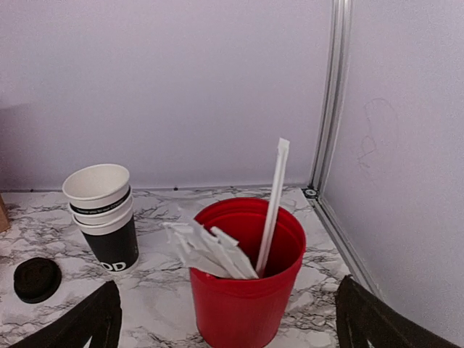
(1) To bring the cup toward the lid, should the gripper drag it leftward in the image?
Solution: yes
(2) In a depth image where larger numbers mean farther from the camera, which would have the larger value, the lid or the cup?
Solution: the lid
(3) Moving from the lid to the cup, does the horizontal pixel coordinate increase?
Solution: yes
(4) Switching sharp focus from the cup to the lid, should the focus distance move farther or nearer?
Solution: farther
